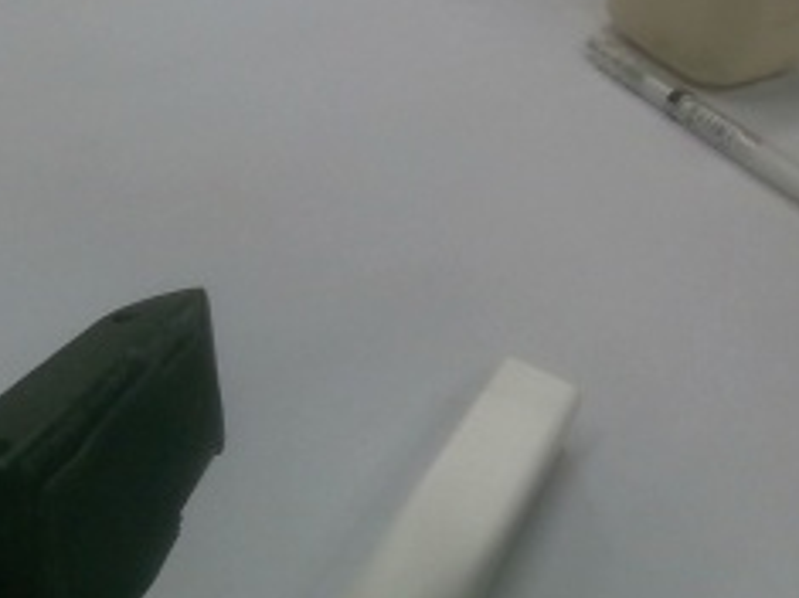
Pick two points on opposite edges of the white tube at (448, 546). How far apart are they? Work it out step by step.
Real size ≈ 1.9 cm
Edge pixels: (403, 514), (492, 577)
Apparent size = √((492 − 403)² + (577 − 514)²) = 109 px
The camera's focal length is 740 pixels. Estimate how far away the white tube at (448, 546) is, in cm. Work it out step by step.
Distance from the camera = focal length × real size ÷ apparent size = 740 × 1.9 ÷ 109 = 12.9 cm
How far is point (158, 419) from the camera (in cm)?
7.6
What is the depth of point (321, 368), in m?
0.185
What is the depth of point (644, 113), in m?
0.299
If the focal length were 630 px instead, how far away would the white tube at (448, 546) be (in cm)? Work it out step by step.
Distance from the camera = focal length × real size ÷ apparent size = 630 × 1.9 ÷ 109 = 11.0 cm
